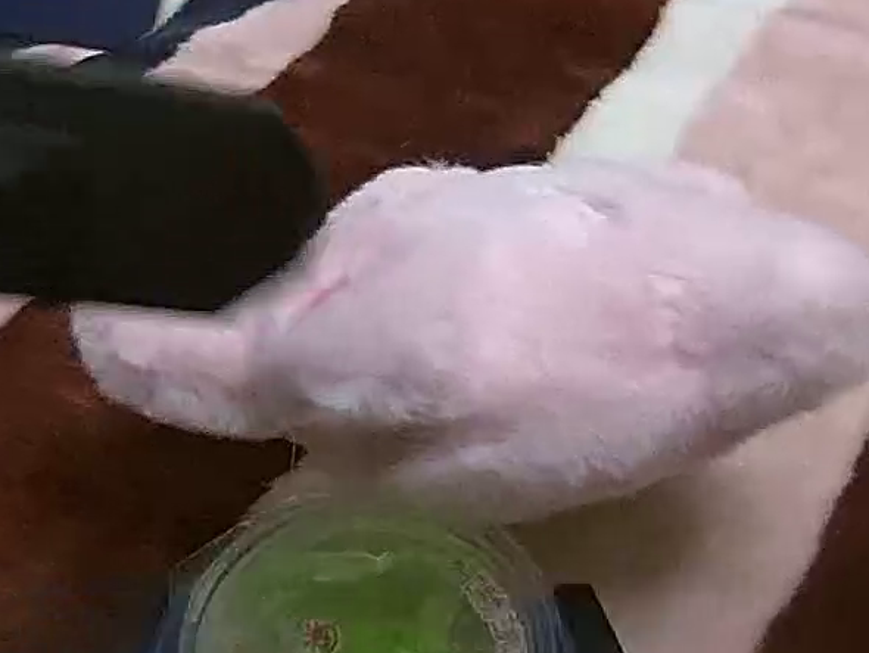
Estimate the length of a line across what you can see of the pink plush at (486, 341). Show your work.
Actual size: about 3.7 cm
Endpoints: (481, 171), (492, 519)
Size in pixels = sqrt((492 - 481)^2 + (519 - 171)^2) = 348 px
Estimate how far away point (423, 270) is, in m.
0.090
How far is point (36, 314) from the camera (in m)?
0.178
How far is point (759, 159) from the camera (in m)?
0.165
